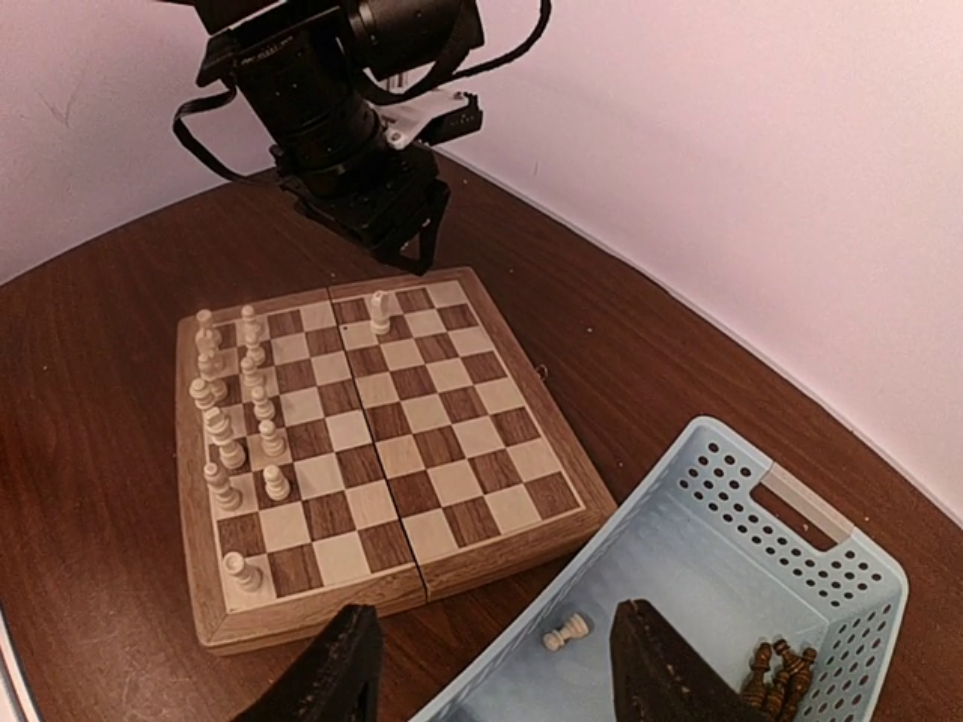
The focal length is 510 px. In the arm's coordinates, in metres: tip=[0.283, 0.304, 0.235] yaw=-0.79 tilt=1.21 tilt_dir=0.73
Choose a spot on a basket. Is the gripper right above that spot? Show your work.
Basket: pixel (837, 581)
Spot straight below the gripper: (454, 705)
Gap right in the image ≈ 0.278 m
Gap up in the image ≈ 0.063 m
Image right, in the arm's axes = (cos(yaw), sin(yaw)) = (cos(-0.79), sin(-0.79)) = (0.704, -0.710)
Image up, in the arm's axes = (-sin(yaw), cos(yaw)) = (0.710, 0.704)
Move = gap right * image right + gap up * image up = 0.278 * (0.704, -0.710) + 0.063 * (0.710, 0.704) = (0.240, -0.153) m
Target = tip + move = (0.283, 0.304) + (0.240, -0.153) = (0.523, 0.151) m
Length of the move = sqrt(0.240^2 + (-0.153)^2) = 0.285 m
Lined up (within 0.02 m)? 0.285 >= 0.02, so no
